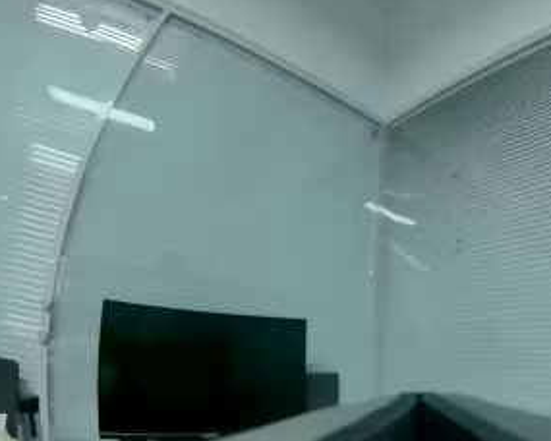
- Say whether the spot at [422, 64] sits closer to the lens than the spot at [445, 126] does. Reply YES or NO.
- NO.
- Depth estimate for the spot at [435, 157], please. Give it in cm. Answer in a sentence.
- The spot at [435, 157] appears at a camera distance of 113.1 centimetres.
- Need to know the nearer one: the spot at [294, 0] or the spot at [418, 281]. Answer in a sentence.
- Between the spot at [294, 0] and the spot at [418, 281], the one closer to the camera is the spot at [418, 281].
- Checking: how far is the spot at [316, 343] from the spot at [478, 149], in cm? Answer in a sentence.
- The straight-line distance between the spot at [316, 343] and the spot at [478, 149] is 102.4 centimetres.
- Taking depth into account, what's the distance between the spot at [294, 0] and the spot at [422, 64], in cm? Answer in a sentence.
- Going straight from the spot at [294, 0] to the spot at [422, 64] covers 77.5 centimetres.
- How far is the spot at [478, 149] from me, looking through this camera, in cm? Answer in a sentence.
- The spot at [478, 149] sits 93.3 centimetres from the camera.
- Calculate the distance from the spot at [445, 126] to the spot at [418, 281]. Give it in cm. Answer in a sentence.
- As the crow flies, the spot at [445, 126] to the spot at [418, 281] is 71.1 centimetres.
